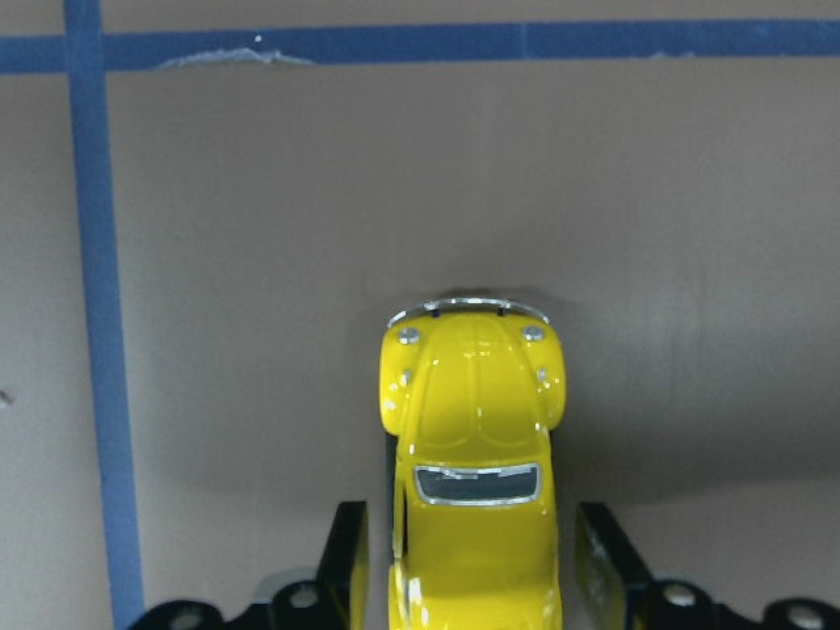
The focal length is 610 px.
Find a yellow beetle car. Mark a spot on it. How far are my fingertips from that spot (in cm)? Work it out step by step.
Where the fingertips would meet: at (470, 535), depth ≈ 16.0 cm
Yellow beetle car: at (470, 366), depth ≈ 14.4 cm
Forward = object depth − fingertip depth = 14.4 − 16.0 = -1.6 cm
Right of the fingertips ≈ -0.1 cm
Down from the fingertips ≈ -4.6 cm
Total distance = √(forward² + right² + down²) = √((-1.6)² + (-0.1)² + (-4.6)²) = 4.9 cm
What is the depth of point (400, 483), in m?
0.144
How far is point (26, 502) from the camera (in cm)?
17.6
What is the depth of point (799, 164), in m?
0.167
